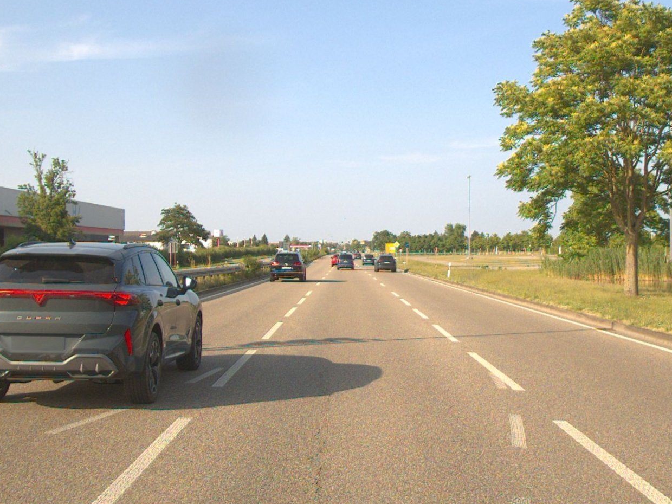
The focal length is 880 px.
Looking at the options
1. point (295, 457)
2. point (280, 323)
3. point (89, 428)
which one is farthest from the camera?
point (280, 323)

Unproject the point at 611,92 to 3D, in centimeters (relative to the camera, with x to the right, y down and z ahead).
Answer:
(1070, -588, 3361)

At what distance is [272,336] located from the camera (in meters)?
16.7

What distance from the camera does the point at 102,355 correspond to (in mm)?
7374

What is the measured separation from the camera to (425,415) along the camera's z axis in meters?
8.43

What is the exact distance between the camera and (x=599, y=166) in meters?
33.0

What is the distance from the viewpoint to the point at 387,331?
18047 mm

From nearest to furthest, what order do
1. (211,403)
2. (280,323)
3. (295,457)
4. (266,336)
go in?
(295,457)
(211,403)
(266,336)
(280,323)

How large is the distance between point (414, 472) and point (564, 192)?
1244 inches

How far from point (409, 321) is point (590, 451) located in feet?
46.3

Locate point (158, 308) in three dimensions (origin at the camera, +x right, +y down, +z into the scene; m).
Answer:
(-1.87, 0.57, 9.29)

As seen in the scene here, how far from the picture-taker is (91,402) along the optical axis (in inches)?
306

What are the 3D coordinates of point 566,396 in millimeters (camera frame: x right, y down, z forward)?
(2577, 1541, 9718)

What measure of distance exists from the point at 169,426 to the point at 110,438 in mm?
687

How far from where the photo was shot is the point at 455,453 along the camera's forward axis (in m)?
6.79

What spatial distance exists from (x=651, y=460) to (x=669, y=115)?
28.9 m

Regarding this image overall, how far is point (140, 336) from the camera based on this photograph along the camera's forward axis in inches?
300

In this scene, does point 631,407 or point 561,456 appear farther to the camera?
point 631,407

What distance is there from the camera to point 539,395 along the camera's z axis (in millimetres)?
9815

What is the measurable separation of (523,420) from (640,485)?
2.31 metres

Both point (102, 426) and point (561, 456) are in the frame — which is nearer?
point (561, 456)

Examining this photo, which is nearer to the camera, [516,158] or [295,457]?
[295,457]

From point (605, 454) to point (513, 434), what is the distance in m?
0.96
